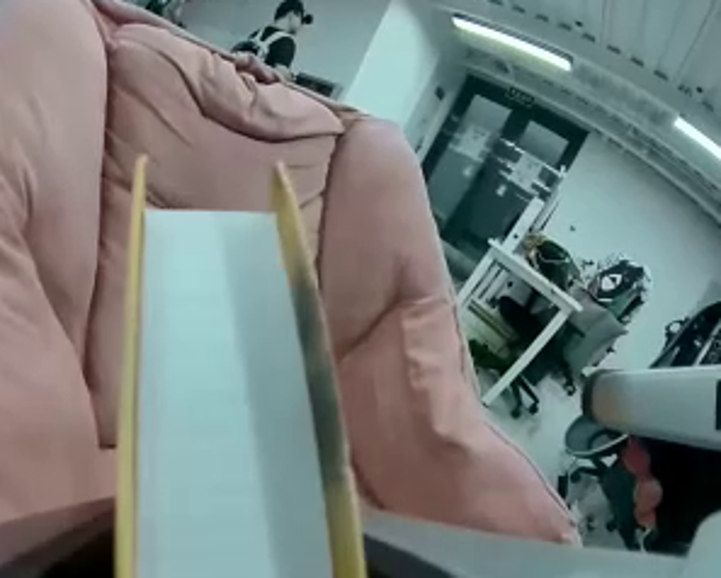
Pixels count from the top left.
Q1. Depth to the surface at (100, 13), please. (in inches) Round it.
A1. The depth of the surface at (100, 13) is 12 inches.

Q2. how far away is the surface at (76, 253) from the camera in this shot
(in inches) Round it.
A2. The estimated depth of the surface at (76, 253) from the camera is 10 inches.

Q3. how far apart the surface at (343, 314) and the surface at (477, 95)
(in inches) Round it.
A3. Between the surface at (343, 314) and the surface at (477, 95), the distance is 227 inches.

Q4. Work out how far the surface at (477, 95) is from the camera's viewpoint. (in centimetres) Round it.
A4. The surface at (477, 95) is at a depth of 530 centimetres.

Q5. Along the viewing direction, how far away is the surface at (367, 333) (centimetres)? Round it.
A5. Along the camera's viewing axis, the surface at (367, 333) is 57 centimetres out.

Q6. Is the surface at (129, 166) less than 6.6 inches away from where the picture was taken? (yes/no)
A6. no

